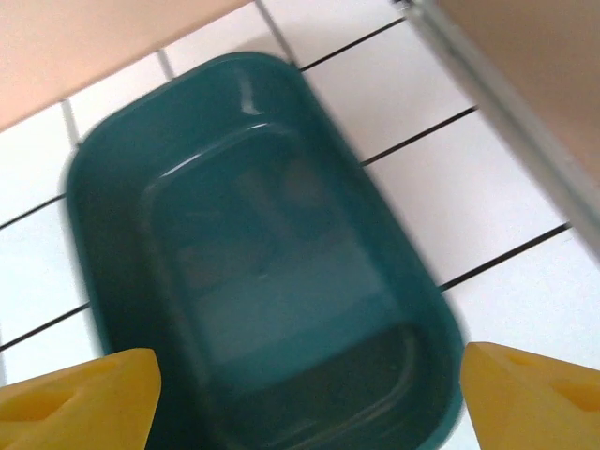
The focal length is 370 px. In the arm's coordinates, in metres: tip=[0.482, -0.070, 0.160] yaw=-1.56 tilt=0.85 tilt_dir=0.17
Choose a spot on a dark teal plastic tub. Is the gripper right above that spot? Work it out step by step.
Dark teal plastic tub: at (245, 253)
Spot straight below the gripper: (350, 370)
Offset right in the picture ≈ -0.068 m
Offset up in the picture ≈ 0.078 m
Picture right, in the arm's axes = (cos(yaw), sin(yaw)) = (cos(-1.56), sin(-1.56)) = (0.011, -1.000)
Picture up, in the arm's axes = (-sin(yaw), cos(yaw)) = (1.000, 0.011)
Move = offset right × picture right + offset up × picture up = -0.068 × (0.011, -1.000) + 0.078 × (1.000, 0.011) = (0.077, 0.069) m
Target = tip + move = (0.482, -0.070) + (0.077, 0.069) = (0.559, -0.001) m
Distance to move = √(0.077² + 0.069²) = 0.103 m
Lined up (within 0.02 m)? 0.103 ≥ 0.02, so no
